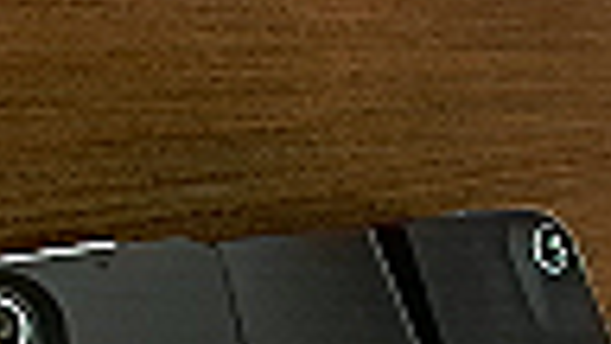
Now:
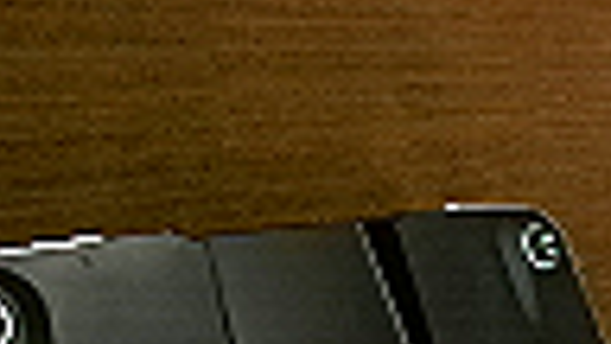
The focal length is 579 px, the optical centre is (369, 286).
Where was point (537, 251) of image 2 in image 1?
[545, 251]
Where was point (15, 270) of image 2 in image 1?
[33, 277]
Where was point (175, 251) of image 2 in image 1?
[188, 257]
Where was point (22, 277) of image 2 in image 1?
[39, 283]
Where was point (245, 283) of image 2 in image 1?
[256, 289]
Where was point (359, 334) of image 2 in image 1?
[370, 339]
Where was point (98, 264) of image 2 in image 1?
[113, 270]
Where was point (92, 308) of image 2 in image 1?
[107, 315]
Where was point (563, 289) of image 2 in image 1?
[570, 287]
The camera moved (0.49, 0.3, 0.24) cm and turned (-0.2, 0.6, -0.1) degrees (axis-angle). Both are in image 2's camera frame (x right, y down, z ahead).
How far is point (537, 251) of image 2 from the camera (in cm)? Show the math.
Match in image 1: (545, 251)
Lens distortion: small
Without the rotation = (545, 251) rotated by (0.2, -0.6, 0.1) degrees = (538, 249)
Shift in y = 249 - 251 = -2 px, too small to triangulate
Depth by eye ≈ 65.8 cm
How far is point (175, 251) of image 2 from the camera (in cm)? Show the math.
Match in image 1: (188, 257)
Lens distortion: small
Without the rotation = (188, 257) rotated by (0.2, -0.6, 0.1) degrees = (181, 255)
Shift in x = 181 - 175 = 6 px, too small to triangulate
Depth by eye ≈ 48.7 cm
